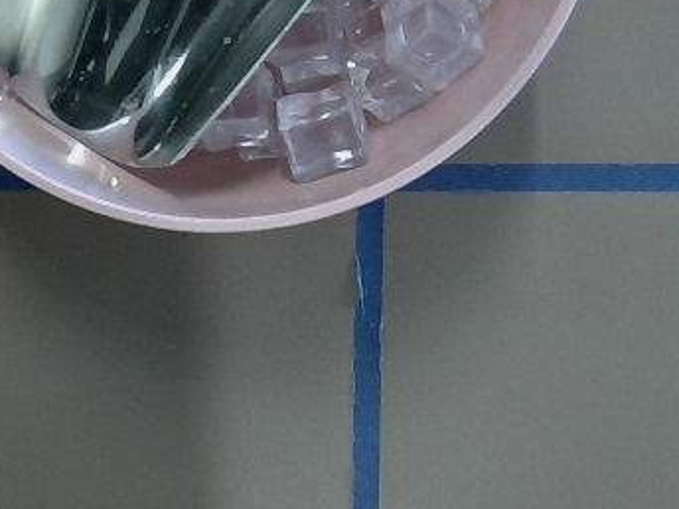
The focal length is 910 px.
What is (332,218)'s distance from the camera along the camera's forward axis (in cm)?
33.5

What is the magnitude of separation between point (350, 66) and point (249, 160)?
0.043 metres

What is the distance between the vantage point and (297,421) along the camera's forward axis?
337 millimetres

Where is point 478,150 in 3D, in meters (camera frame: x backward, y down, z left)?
(-0.335, -0.037, -0.050)

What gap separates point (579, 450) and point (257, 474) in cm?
11.8

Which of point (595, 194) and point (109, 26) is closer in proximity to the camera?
point (109, 26)

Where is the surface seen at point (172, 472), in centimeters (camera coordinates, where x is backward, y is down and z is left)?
(-33.6, 8.2, 6.2)

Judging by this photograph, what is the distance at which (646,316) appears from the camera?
1.114ft

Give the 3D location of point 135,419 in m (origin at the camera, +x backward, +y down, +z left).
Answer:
(-0.335, 0.062, 0.076)

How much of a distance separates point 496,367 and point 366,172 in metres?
0.110

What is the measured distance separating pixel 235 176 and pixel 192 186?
0.015m

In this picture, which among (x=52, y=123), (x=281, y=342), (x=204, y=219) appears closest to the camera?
(x=204, y=219)

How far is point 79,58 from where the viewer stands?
262 mm

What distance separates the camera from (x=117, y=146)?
0.270m

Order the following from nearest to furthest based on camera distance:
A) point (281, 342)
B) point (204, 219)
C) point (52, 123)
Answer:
point (204, 219) < point (52, 123) < point (281, 342)

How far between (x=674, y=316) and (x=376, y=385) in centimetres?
11.0

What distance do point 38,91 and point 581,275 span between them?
0.198m

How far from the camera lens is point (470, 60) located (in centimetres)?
28.1

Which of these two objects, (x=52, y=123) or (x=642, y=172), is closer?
(x=52, y=123)

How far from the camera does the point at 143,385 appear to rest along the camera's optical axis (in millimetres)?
335

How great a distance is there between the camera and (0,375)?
0.333 meters

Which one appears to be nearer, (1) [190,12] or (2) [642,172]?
(1) [190,12]

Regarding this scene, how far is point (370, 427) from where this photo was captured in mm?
337
